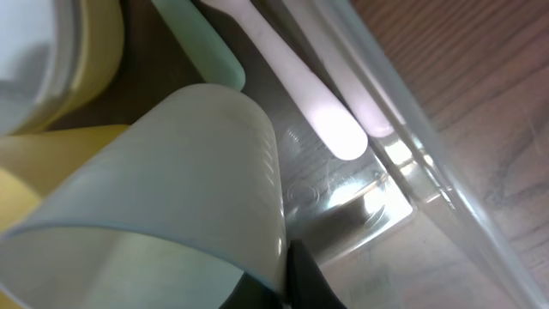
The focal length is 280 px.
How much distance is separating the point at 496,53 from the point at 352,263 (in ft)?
0.490

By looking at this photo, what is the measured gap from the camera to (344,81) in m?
0.156

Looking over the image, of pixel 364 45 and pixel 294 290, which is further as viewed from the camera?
pixel 364 45

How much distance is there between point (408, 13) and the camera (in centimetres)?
14.2

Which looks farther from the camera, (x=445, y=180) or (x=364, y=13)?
(x=445, y=180)

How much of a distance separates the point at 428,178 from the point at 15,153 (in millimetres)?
199

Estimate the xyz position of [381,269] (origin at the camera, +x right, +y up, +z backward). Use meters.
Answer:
(0.072, -0.078, -0.190)

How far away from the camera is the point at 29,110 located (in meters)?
0.114

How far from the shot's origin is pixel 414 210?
0.175 meters

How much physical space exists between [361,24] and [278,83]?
54 millimetres

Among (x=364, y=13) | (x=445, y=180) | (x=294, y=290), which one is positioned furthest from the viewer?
(x=445, y=180)

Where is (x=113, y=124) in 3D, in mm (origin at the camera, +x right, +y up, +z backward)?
(-104, 20, -177)

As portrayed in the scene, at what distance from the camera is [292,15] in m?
0.148

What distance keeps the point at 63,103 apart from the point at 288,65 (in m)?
0.110

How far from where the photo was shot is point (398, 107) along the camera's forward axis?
0.157 meters

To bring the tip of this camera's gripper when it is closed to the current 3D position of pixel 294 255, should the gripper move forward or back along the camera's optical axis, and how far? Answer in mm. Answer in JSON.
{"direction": "back", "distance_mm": 18}

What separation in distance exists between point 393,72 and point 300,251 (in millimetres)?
117

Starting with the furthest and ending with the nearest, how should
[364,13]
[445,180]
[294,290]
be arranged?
[445,180] > [364,13] > [294,290]

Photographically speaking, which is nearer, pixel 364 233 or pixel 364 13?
pixel 364 13

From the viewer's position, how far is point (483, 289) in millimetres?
187

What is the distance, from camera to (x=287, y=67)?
155 mm

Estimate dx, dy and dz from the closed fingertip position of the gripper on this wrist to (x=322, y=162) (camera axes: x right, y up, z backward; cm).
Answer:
(2.9, 2.9, -7.6)

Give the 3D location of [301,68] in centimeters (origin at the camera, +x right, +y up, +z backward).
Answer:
(1.4, 4.8, -15.4)

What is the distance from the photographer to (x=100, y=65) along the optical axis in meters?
0.135

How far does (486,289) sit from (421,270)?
0.046 metres

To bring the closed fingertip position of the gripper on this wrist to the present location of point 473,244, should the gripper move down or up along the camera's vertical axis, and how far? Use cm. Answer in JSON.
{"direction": "down", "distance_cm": 2.4}

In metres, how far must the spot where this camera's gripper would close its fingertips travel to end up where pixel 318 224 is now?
0.095
